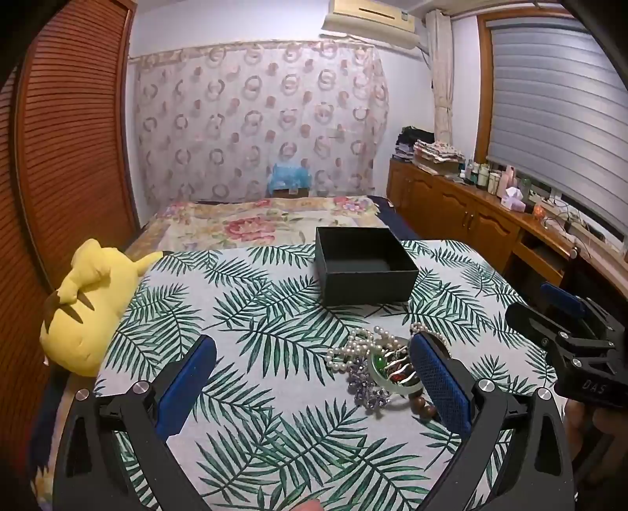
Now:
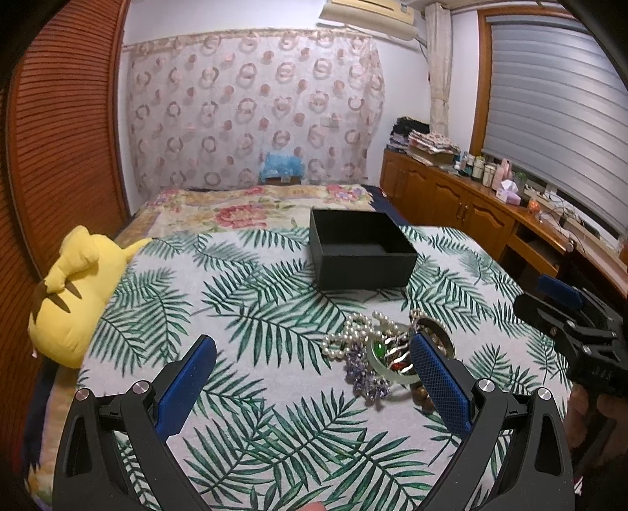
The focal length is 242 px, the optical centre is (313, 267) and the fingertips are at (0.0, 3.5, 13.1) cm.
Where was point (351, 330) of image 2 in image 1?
[354, 344]
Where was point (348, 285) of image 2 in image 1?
[352, 301]
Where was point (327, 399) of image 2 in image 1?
[331, 408]
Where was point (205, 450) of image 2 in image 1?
[217, 453]
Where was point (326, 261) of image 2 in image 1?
[330, 278]
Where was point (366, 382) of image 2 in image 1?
[367, 392]
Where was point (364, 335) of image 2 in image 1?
[365, 349]
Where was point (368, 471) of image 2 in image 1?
[367, 474]
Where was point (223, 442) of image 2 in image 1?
[234, 446]
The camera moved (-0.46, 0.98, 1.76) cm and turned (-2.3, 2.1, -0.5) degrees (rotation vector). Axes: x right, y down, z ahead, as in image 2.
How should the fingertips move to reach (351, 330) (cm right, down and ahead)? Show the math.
Same point in image 1: (354, 344)
Lens distortion: small
Corrected for the turn = (354, 344) rotated by (2.3, -2.1, 0.5) degrees = (344, 333)
Parallax in x = 344 - 351 = -7 px, too small to triangulate
Estimated depth ≈ 24.0 cm
Right of the camera ≈ 3.9 cm
Down from the camera ≈ 6.4 cm
From the fingertips = (right, down, depth) - fingertips = (3.9, 6.4, 24.0) - (0.0, 3.5, 13.1) = (3.9, 2.9, 10.9) cm
If I closed now, would that point be between the fingertips? no
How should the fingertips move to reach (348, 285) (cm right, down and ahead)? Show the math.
Same point in image 1: (352, 301)
Lens distortion: small
Corrected for the turn = (352, 301) rotated by (2.3, -2.1, 0.5) degrees = (343, 291)
Parallax in y = 291 - 285 = 6 px, too small to triangulate
Estimated depth ≈ 30.7 cm
Right of the camera = (x - centre x) * depth / focal length = (348 - 313) * 30.7 / 242 = 4.4 cm
Down from the camera = (y - centre y) * depth / focal length = (285 - 267) * 30.7 / 242 = 2.3 cm
From the fingertips = (right, down, depth) - fingertips = (4.4, 2.3, 30.7) - (0.0, 3.5, 13.1) = (4.4, -1.2, 17.6) cm
If I closed now, would that point be between the fingertips? no
